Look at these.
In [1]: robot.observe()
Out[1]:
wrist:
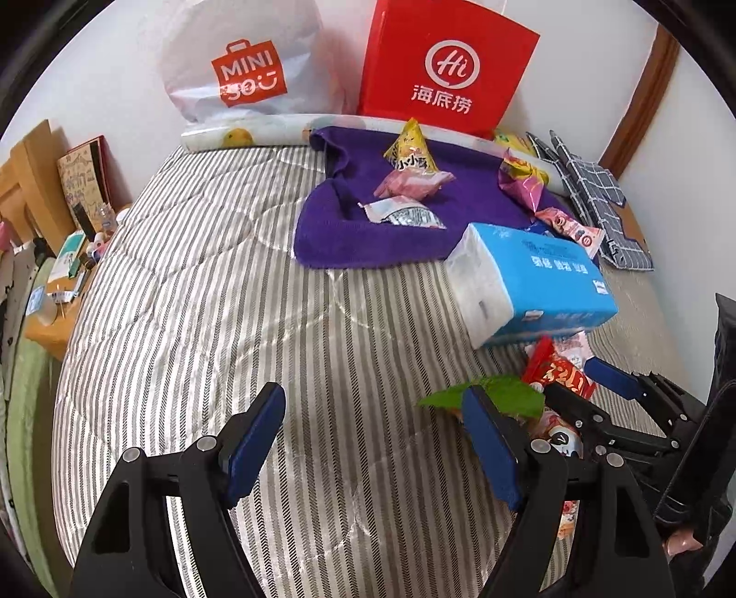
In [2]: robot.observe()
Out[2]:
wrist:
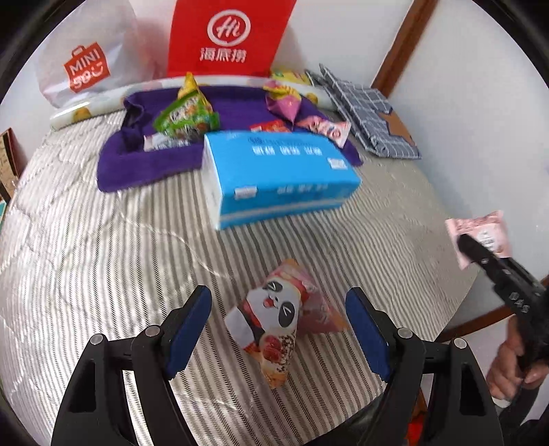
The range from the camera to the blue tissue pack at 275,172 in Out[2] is 18 centimetres.
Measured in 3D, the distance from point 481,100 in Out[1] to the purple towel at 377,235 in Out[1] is 34 centimetres.
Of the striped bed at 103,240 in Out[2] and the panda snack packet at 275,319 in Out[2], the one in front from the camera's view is the panda snack packet.
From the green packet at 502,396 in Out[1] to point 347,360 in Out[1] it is 10 centimetres.
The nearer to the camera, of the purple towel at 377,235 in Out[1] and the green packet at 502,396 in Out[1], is the green packet.
